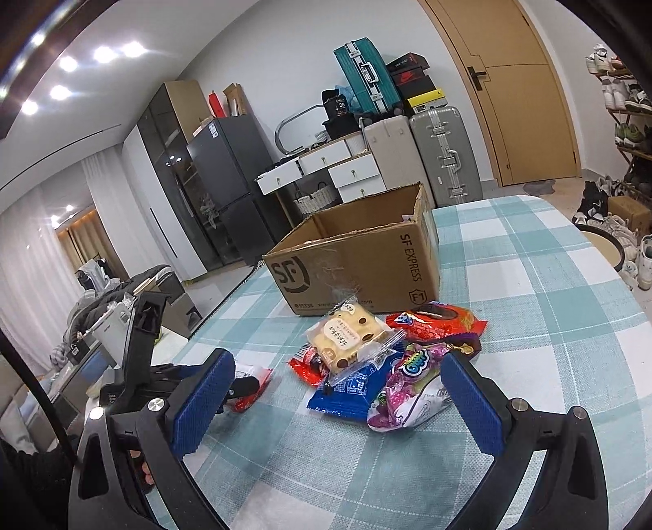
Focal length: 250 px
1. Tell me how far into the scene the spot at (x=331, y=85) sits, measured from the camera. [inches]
66.6
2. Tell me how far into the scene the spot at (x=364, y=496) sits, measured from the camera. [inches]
4.7
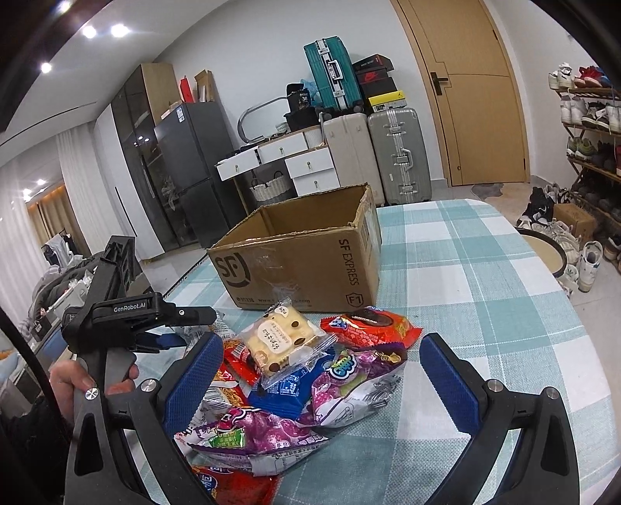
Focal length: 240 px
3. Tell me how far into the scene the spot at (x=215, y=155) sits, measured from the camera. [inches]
76.0
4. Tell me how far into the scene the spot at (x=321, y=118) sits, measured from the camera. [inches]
58.3
